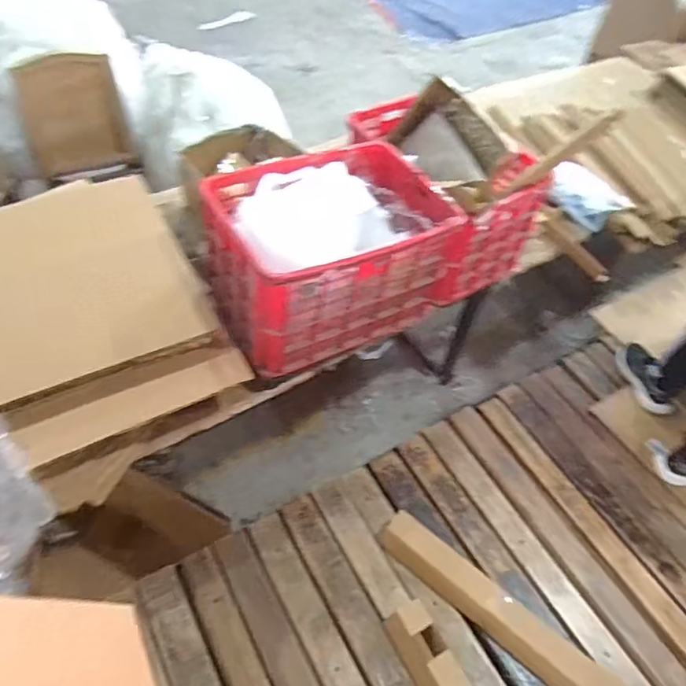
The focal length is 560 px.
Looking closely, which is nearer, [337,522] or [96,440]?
[96,440]

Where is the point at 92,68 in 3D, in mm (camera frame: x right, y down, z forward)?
(-957, -1047, 2128)

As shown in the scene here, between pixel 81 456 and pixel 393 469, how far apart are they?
86.5 centimetres

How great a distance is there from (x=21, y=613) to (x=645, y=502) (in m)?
1.663

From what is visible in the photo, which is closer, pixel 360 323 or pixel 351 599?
pixel 351 599

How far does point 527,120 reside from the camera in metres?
2.642

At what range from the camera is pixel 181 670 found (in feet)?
4.359

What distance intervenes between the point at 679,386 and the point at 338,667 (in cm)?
136.7

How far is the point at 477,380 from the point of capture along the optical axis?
105.79 inches

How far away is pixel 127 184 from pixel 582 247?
5.254 feet

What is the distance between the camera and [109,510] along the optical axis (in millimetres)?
2078

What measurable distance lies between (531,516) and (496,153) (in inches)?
45.36

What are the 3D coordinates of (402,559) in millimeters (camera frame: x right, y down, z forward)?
(164, 599, 1540)

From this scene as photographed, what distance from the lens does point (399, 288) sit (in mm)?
1581

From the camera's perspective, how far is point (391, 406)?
8.281 feet

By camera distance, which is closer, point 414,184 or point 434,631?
point 434,631

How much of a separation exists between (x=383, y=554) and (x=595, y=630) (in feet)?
1.911

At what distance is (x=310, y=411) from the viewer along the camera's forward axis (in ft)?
7.879

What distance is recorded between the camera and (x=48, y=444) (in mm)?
1267

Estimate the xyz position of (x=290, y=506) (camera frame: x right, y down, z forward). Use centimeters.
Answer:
(-14.9, 46.4, 158.6)

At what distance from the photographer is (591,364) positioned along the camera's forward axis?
199.5 cm

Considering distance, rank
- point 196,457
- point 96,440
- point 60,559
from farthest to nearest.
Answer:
1. point 196,457
2. point 60,559
3. point 96,440

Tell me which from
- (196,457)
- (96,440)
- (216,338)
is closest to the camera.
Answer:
(96,440)
